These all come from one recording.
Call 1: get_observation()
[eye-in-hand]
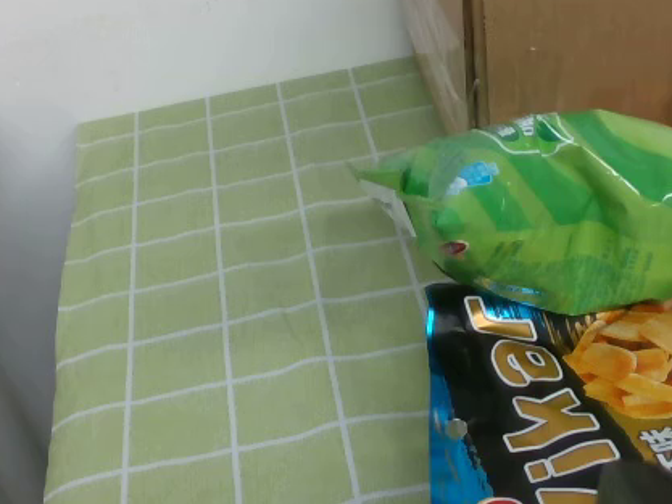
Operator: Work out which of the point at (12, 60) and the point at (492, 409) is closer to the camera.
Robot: point at (492, 409)
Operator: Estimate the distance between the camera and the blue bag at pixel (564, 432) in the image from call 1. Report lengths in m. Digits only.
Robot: 0.33
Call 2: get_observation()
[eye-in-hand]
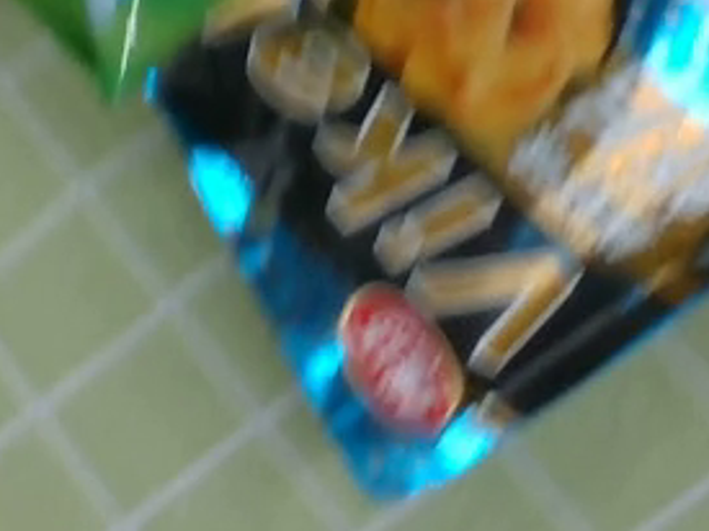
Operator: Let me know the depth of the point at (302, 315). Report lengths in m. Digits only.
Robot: 0.36
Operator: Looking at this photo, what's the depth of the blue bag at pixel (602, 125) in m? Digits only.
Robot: 0.34
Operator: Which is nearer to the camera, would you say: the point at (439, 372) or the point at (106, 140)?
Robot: point at (439, 372)
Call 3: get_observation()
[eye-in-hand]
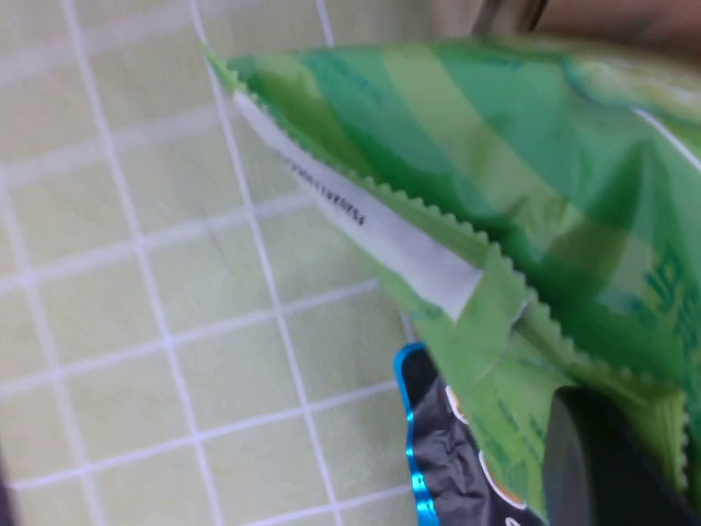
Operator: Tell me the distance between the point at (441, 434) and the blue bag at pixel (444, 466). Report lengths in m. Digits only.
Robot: 0.01
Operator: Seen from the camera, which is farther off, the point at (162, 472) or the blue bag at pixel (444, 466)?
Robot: point at (162, 472)
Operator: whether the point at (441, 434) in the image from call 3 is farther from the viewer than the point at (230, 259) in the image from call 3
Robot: No.
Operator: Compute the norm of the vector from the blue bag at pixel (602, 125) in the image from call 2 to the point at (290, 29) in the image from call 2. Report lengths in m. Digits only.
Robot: 0.08
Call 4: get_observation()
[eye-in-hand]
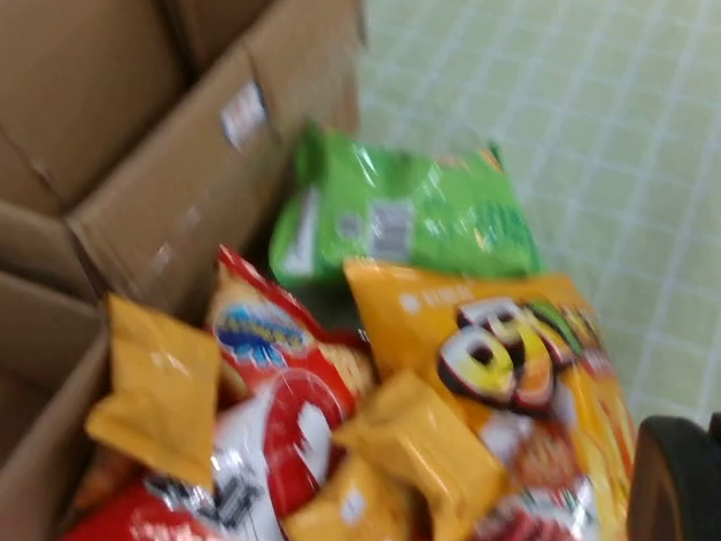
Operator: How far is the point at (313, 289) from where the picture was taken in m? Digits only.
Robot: 0.53
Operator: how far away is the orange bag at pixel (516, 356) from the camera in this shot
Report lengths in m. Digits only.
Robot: 0.45
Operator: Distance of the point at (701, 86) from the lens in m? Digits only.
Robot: 0.71
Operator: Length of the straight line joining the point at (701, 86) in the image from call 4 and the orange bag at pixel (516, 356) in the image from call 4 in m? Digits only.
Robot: 0.40
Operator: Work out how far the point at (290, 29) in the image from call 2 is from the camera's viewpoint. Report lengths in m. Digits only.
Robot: 0.36
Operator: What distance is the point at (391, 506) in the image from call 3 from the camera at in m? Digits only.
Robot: 0.25
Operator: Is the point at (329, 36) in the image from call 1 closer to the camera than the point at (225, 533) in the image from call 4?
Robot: No.
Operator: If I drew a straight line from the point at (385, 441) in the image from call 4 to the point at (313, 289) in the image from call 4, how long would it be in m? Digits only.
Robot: 0.15
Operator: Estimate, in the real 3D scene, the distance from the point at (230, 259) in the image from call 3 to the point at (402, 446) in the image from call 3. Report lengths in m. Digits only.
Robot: 0.10
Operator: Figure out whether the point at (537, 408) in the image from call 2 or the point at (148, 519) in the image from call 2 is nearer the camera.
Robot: point at (537, 408) in the image from call 2
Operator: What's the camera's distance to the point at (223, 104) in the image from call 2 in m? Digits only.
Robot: 0.36
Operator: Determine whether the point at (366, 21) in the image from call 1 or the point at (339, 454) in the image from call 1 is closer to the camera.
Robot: point at (339, 454) in the image from call 1
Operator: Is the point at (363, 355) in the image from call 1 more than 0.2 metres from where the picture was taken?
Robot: Yes.
